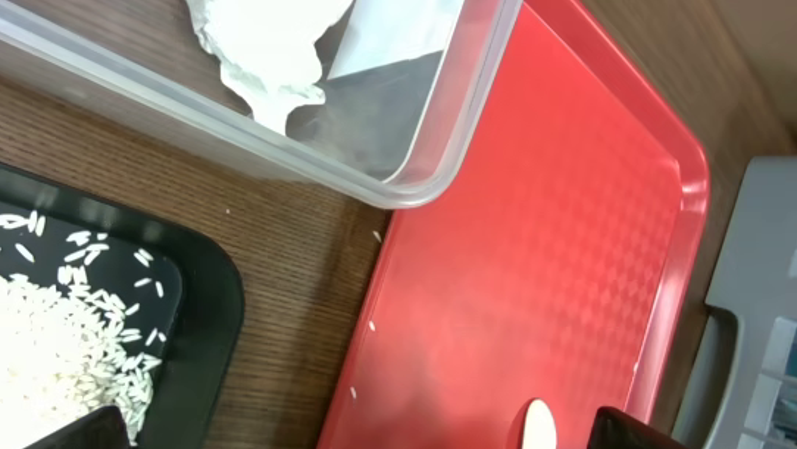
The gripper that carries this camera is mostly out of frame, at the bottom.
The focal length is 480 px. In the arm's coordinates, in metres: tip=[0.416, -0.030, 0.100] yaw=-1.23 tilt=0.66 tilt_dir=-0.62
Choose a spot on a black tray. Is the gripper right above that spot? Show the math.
Black tray: at (196, 352)
Where the gripper would land: (242, 349)
Error right in the image ≈ -0.008 m
Error up in the image ≈ -0.006 m
Image right, in the arm's axes = (cos(yaw), sin(yaw)) = (cos(-1.23), sin(-1.23)) = (0.334, -0.942)
Image up, in the arm's axes = (-sin(yaw), cos(yaw)) = (0.942, 0.334)
Move = error right * image right + error up * image up = -0.008 * (0.334, -0.942) + (-0.006) * (0.942, 0.334) = (-0.008, 0.006) m
New position = tip + move = (0.416, -0.030) + (-0.008, 0.006) = (0.408, -0.024) m
Distance to move = sqrt((-0.008)^2 + 0.006^2) = 0.010 m
Lined up (within 0.02 m)? 0.010 < 0.02, so yes
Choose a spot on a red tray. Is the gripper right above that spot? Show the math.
Red tray: at (527, 292)
Where the gripper would land: (242, 349)
Error right in the image ≈ 0.195 m
Error up in the image ≈ -0.001 m
Image right, in the arm's axes = (cos(yaw), sin(yaw)) = (cos(-1.23), sin(-1.23)) = (0.334, -0.942)
Image up, in the arm's axes = (-sin(yaw), cos(yaw)) = (0.942, 0.334)
Move = error right * image right + error up * image up = 0.195 * (0.334, -0.942) + (-0.001) * (0.942, 0.334) = (0.064, -0.184) m
New position = tip + move = (0.416, -0.030) + (0.064, -0.184) = (0.480, -0.214) m
Distance to move = sqrt(0.064^2 + (-0.184)^2) = 0.195 m
Lined up (within 0.02 m)? 0.195 >= 0.02, so no
